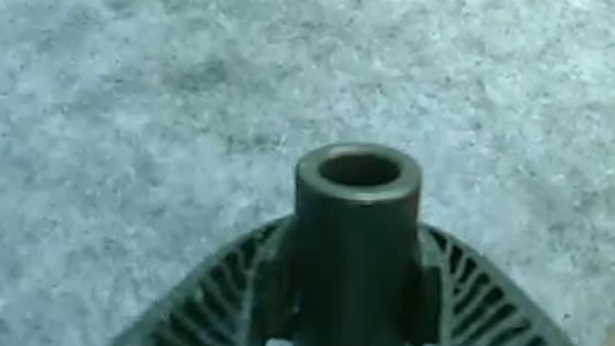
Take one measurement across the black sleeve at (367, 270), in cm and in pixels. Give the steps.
Actual size ≈ 1.9 cm
Edges: (290, 272), (421, 270)
Apparent size = √((421 - 290)² + (272 - 270)²) = 131 px
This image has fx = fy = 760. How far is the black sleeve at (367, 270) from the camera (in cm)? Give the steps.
Depth = focal length × actual size / apparent size = 760 × 1.9 / 131 = 11.0 cm
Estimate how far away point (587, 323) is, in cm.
18.0
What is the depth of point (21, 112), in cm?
19.2
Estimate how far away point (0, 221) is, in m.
0.177
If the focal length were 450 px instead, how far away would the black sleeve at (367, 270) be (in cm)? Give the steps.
Depth = focal length × actual size / apparent size = 450 × 1.9 / 131 = 6.5 cm
